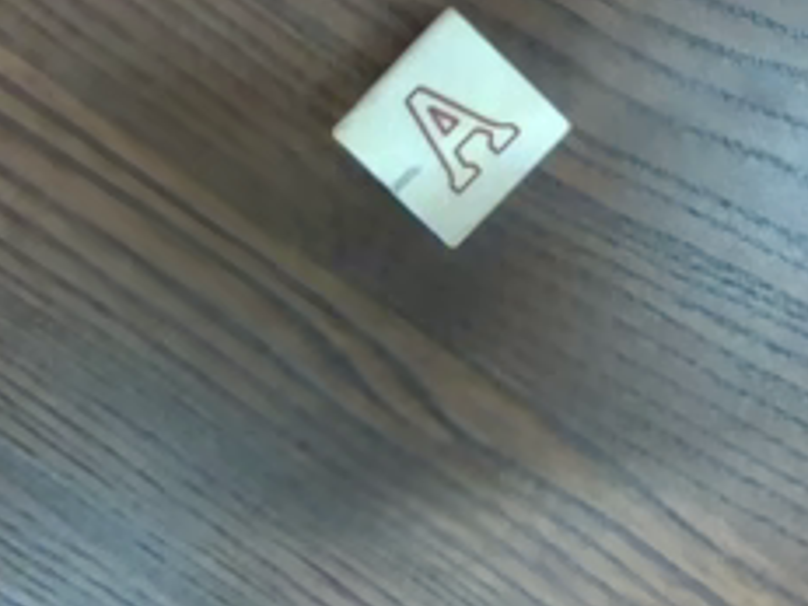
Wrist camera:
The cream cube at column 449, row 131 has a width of 1 in.
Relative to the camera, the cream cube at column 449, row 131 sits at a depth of 8 in.
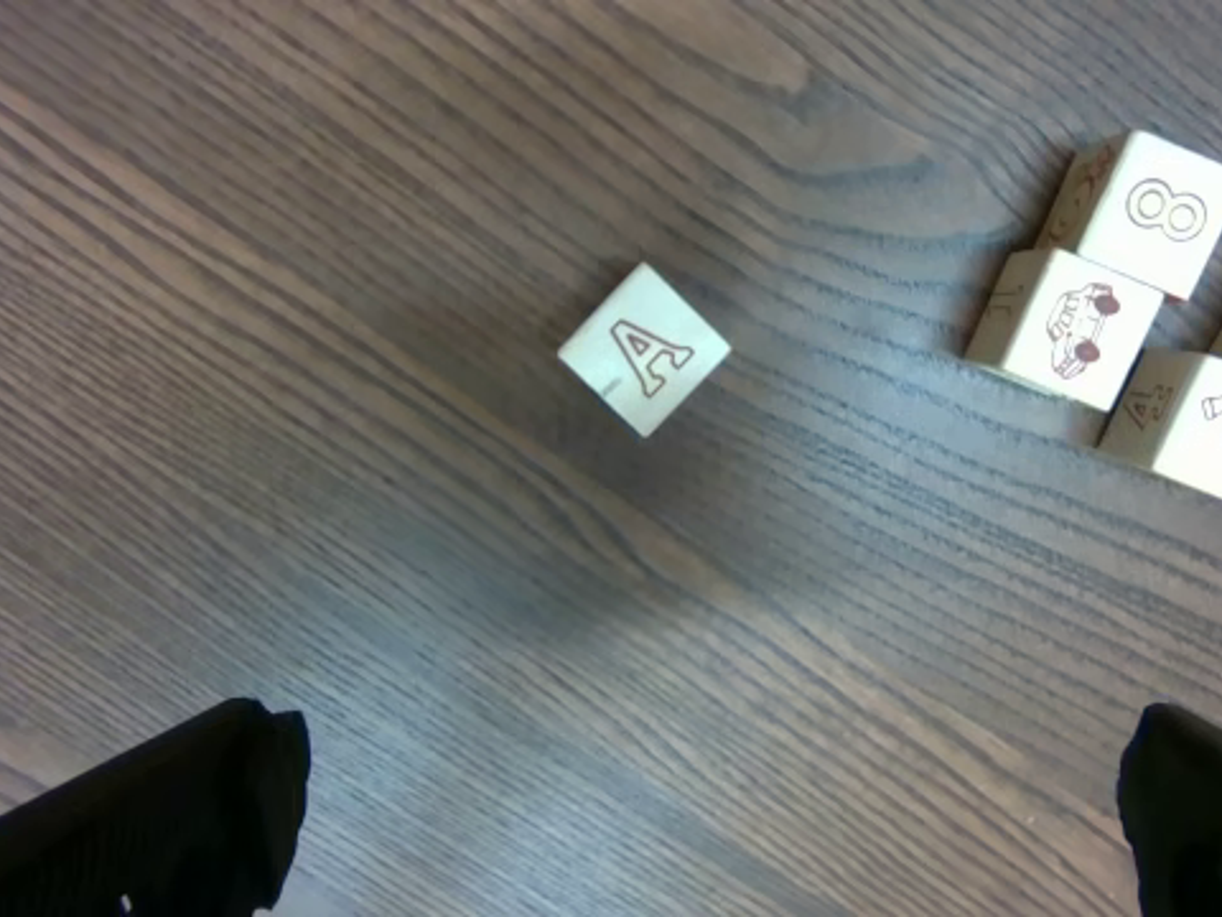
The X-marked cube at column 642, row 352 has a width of 1 in.
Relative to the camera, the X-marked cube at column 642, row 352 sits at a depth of 8 in.
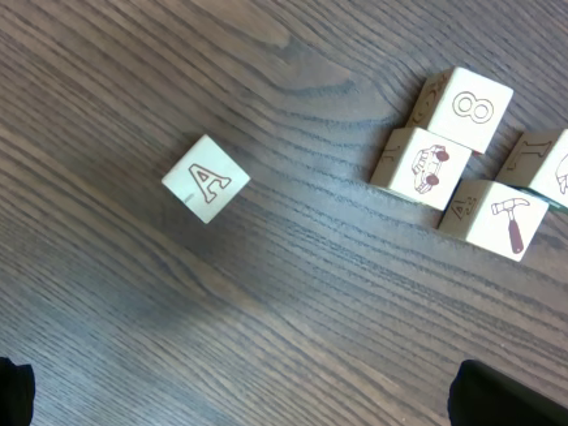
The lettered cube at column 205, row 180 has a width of 1 in.
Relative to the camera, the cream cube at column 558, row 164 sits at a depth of 8 in.
